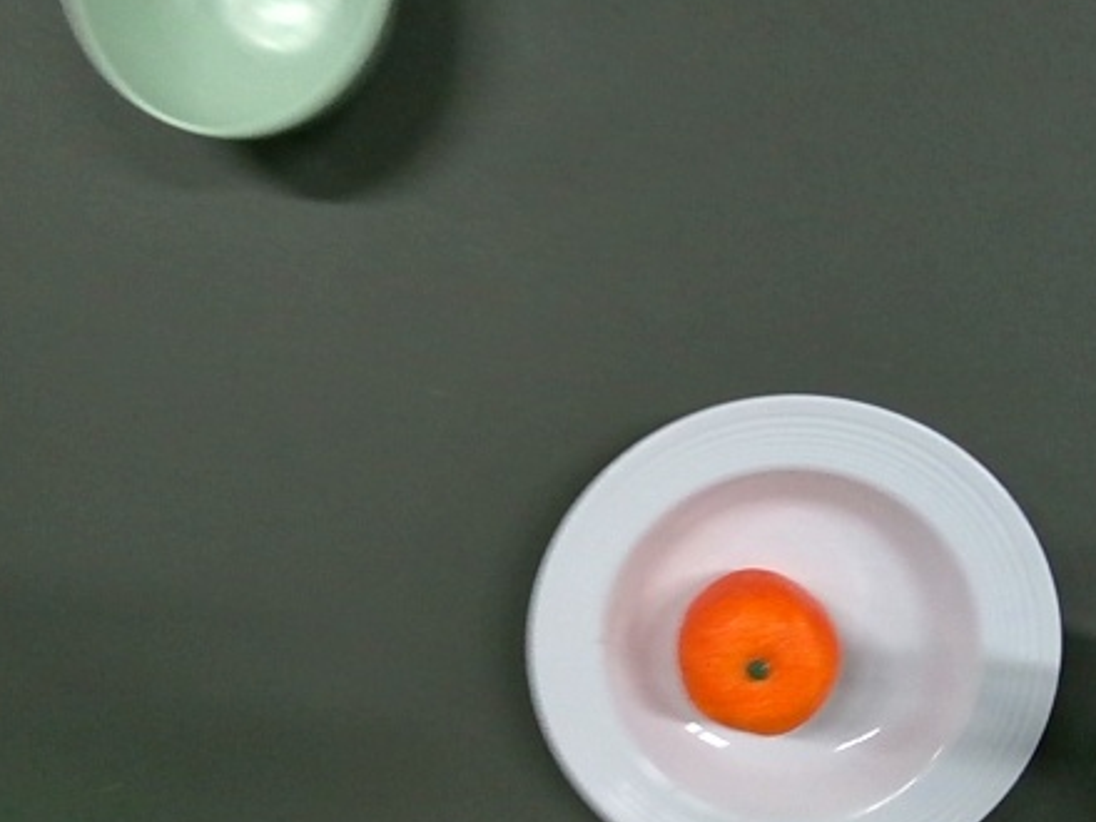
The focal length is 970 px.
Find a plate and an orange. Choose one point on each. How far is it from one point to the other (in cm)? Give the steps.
Plate: pixel (833, 494), depth ≈ 41.2 cm
Orange: pixel (760, 646), depth ≈ 39.0 cm
Difference in the image plane ≈ 7.2 cm
Depth difference = 41.2 - 39.0 = 2.2 cm
Straight-line distance = √(difference in the image plane² + depth difference²) = √(7.2² + 2.2²) = 7.5 cm
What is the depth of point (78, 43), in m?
0.438
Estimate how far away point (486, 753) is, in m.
0.478
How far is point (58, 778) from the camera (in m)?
0.518
